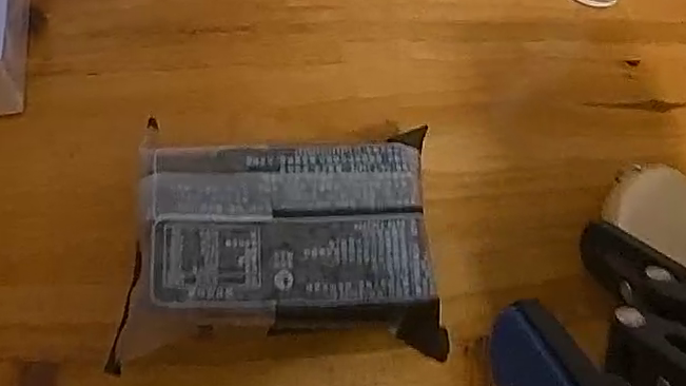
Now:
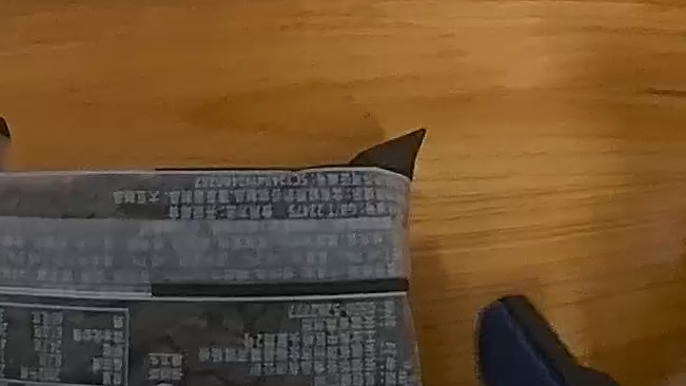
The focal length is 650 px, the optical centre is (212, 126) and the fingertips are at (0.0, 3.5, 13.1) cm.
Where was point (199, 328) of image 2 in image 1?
[303, 237]
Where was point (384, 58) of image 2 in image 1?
[401, 81]
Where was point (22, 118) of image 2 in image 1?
[164, 117]
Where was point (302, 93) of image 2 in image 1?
[347, 104]
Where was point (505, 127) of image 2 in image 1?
[484, 126]
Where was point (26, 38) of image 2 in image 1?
[151, 65]
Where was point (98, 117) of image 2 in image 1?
[209, 121]
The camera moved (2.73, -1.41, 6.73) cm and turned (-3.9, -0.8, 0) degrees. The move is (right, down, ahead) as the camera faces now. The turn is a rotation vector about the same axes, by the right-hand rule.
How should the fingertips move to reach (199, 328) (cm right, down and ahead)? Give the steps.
Match in image 1: (303, 237)
Lens distortion: small
Without the rotation = (303, 237) rotated by (3.9, 0.8, 0) degrees = (311, 192)
Disparity in y = 192 - 328 = -136 px
Pixels from centre = 192 - 126 = 66 px
Depth = (focal length × move down - pixels from centre × move ahead) / disparity = (650 × (-1.41) - 66 × 6.73) / (-136) = (-916.5 - 444.18) / (-136) = -1360.68 / (-136) = 10.0 cm
Right of the camera = (x - centre x) × depth / focal length = (199 - 212) × 10.0 / 650 = -0.2 cm
Down from the camera = (y - centre y) × depth / focal length = (328 - 126) × 10.0 / 650 = 3.1 cm
Offset = (right, down, depth) - fingertips = (-0.2, 3.1, 10.0) - (0.0, 3.5, 13.1) = (-0.2, -0.4, -3.1) cm
Between the fingers? maybe
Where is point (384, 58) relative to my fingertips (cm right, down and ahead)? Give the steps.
Match in image 1: (401, 81)
Lens distortion: too large to triangulate
Depth ≈ 15.1 cm
Right of the camera = (x - centre x) × depth / focal length = (384 - 212) × 15.1 / 650 = 4.0 cm
Down from the camera = (y - centre y) × depth / focal length = (58 - 126) × 15.1 / 650 = -1.6 cm
Offset = (right, down, depth) - fingertips = (4.0, -1.6, 15.1) - (0.0, 3.5, 13.1) = (4.0, -5.1, 2.0) cm
Between the fingers? no
